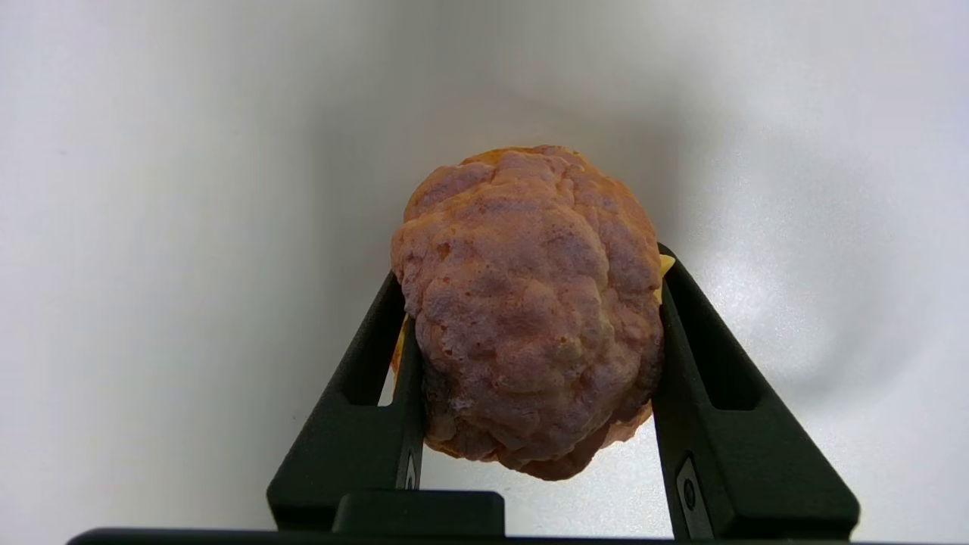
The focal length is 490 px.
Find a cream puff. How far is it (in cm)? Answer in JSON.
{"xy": [530, 310], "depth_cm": 9.6}
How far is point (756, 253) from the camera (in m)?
0.148
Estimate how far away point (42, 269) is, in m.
0.144
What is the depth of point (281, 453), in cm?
16.3
